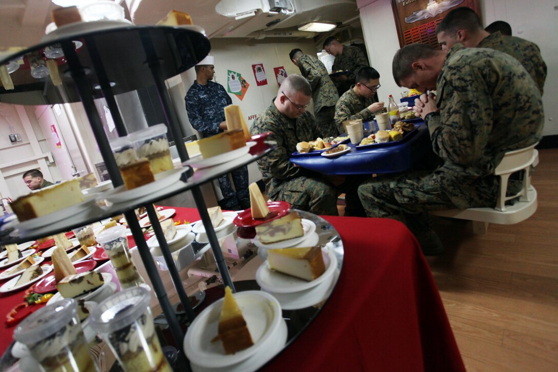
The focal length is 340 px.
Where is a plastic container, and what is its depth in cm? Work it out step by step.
Location: (120, 256)
Opposite edges: (108, 228), (133, 286)
Apparent size = sqrt((133 - 108)**2 + (286 - 228)**2) = 63 px
Actual size ~ 13.4 cm
Depth = focal length * actual size / apparent size = 340 * 13.4 / 63 = 72.3 cm
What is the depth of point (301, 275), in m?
0.598
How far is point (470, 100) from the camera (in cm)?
105.2
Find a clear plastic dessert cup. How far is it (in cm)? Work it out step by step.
Location: (131, 330)
Opposite edges: (112, 296), (151, 370)
Apparent size = sqrt((151 - 112)**2 + (370 - 296)**2) = 84 px
Actual size ~ 10.9 cm
Depth = focal length * actual size / apparent size = 340 * 10.9 / 84 = 44.1 cm
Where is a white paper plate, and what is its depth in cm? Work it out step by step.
Location: (256, 324)
Opposite edges: (185, 354), (279, 306)
Apparent size = sqrt((279 - 185)**2 + (354 - 306)**2) = 106 px
Actual size ~ 15.6 cm
Depth = focal length * actual size / apparent size = 340 * 15.6 / 106 = 50.0 cm
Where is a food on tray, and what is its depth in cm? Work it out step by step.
Location: (47, 200)
Opposite edges: (13, 212), (80, 189)
Apparent size = sqrt((80 - 13)**2 + (212 - 189)**2) = 71 px
Actual size ~ 10.1 cm
Depth = focal length * actual size / apparent size = 340 * 10.1 / 71 = 48.4 cm
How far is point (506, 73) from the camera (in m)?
1.049
